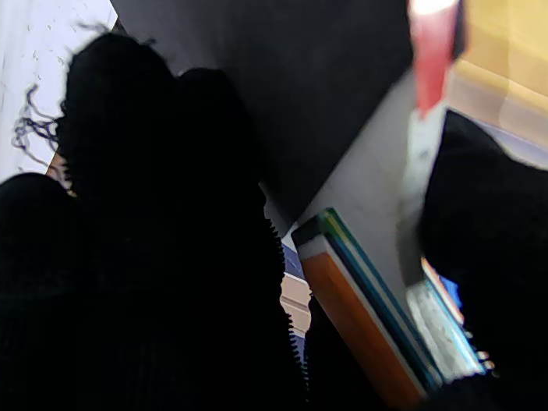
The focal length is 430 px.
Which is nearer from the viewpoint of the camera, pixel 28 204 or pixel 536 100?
pixel 28 204

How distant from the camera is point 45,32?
1.079 ft

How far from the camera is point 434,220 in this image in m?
0.076

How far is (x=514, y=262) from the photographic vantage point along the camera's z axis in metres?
0.065

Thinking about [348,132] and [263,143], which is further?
[263,143]

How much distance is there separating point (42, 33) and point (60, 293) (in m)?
0.321

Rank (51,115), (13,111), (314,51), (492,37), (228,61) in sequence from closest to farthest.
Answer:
(314,51) < (228,61) < (13,111) < (51,115) < (492,37)

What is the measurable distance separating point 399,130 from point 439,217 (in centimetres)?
1.7

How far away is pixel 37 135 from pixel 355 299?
38.6 cm

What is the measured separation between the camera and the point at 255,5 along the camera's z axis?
0.265ft

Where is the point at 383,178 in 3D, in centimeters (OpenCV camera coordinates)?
(1.9, -0.5, 7.5)

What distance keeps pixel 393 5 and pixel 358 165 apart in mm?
28

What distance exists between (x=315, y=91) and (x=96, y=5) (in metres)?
0.396

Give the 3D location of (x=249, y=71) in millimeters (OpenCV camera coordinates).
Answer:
(-6, -29, 93)

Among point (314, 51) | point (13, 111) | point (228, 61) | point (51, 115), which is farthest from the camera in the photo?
point (51, 115)

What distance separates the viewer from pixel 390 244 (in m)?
0.082

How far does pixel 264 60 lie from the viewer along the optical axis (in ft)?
0.284

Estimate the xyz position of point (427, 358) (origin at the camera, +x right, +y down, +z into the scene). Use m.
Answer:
(0.031, 0.031, 0.088)

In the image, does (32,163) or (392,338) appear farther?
(32,163)

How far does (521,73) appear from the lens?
22.26 inches

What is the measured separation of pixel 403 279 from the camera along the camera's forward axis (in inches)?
3.33

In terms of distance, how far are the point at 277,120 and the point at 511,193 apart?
4.6 cm

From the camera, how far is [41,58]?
34.0 centimetres
